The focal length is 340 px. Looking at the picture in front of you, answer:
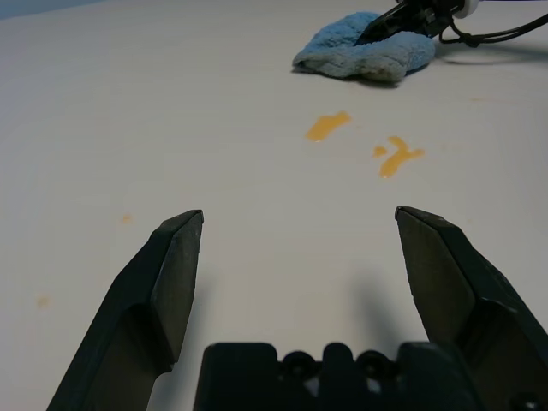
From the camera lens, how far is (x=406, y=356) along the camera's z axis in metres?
0.063

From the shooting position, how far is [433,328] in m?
0.095

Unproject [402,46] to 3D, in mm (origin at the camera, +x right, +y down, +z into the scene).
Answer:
(122, -154, 322)

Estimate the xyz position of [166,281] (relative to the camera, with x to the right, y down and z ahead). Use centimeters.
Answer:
(-2.7, 1.8, 8.4)

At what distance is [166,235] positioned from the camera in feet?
0.307

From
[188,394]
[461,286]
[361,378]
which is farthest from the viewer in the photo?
[188,394]

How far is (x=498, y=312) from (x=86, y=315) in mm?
155

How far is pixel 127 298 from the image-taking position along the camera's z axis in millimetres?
74

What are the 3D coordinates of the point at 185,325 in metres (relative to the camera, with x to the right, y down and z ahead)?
(-0.025, 0.034, 0.097)

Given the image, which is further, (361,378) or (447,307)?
(447,307)

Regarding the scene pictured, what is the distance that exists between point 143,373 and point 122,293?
20 millimetres

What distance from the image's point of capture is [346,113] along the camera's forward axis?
303mm

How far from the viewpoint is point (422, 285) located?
0.341 feet

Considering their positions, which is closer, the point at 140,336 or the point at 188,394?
the point at 140,336

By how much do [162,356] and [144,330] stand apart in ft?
0.038

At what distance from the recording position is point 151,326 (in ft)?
0.253

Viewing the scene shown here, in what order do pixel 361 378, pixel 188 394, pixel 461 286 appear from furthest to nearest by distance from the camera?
pixel 188 394 > pixel 461 286 > pixel 361 378

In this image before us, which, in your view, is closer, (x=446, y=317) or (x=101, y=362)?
(x=101, y=362)

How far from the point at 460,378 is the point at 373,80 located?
13.59 inches

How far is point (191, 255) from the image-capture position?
107 mm

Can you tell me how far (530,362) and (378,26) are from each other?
353mm

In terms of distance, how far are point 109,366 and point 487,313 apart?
0.268 feet

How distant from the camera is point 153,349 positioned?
0.268 feet
